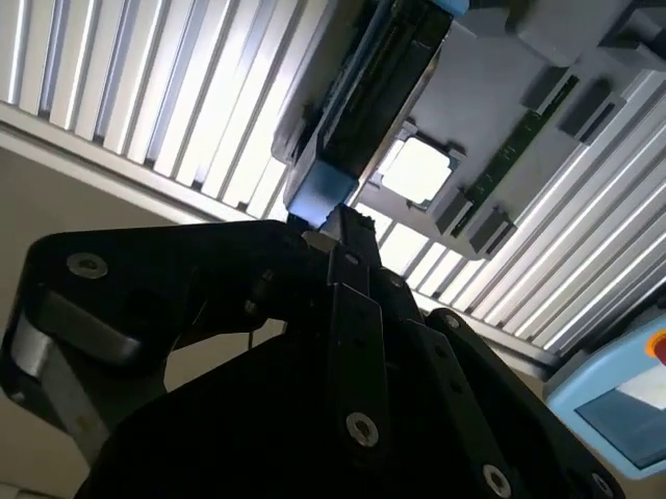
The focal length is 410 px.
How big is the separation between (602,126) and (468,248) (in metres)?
0.132

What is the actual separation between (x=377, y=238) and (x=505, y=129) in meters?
0.133

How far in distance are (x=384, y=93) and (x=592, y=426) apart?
45.6cm

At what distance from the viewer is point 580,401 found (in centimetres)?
40.7

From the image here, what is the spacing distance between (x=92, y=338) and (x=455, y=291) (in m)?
0.360

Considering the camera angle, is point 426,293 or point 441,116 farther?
point 426,293

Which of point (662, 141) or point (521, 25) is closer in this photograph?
point (521, 25)

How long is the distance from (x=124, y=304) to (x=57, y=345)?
0.47 inches

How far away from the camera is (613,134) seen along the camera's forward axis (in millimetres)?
311

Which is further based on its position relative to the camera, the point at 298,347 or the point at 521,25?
the point at 521,25

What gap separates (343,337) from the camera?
83mm

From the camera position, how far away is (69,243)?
3.01 inches

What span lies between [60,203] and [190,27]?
189mm

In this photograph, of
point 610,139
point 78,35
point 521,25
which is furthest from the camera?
point 610,139

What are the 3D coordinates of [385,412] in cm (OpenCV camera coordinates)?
(0.9, 2.8, 7.0)

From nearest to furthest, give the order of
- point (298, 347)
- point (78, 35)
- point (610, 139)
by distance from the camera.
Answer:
point (298, 347) → point (78, 35) → point (610, 139)

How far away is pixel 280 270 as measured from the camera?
0.339 ft

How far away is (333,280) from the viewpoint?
106 millimetres

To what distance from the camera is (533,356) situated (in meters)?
0.430

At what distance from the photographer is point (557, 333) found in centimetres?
41.3

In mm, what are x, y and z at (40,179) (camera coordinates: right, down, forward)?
(-241, -57, 337)

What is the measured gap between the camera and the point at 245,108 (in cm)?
30.6

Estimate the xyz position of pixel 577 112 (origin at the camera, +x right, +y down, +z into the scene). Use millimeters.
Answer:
(174, -95, 288)
